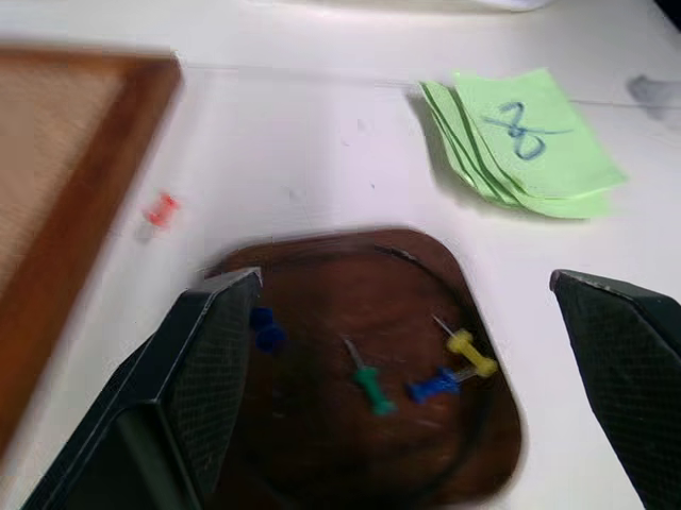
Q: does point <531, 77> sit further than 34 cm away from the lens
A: No
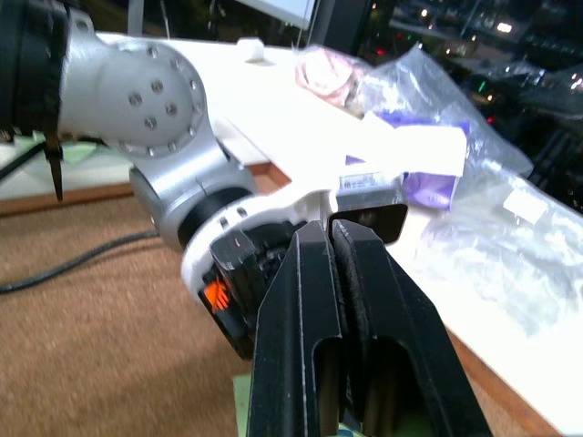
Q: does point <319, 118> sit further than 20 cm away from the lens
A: Yes
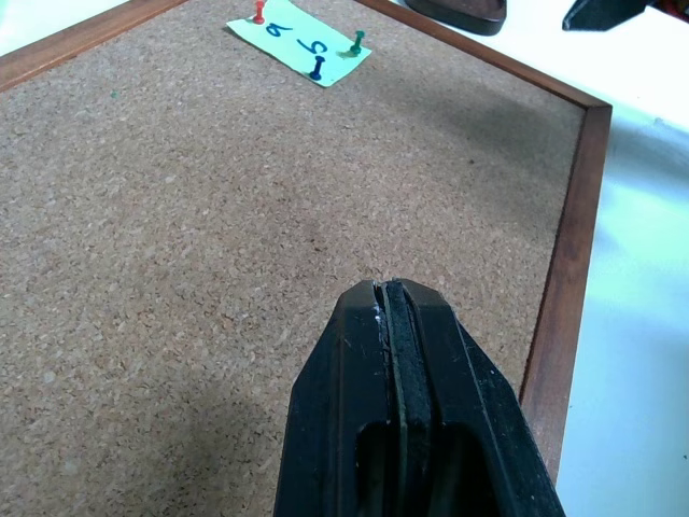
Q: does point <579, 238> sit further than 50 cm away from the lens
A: No
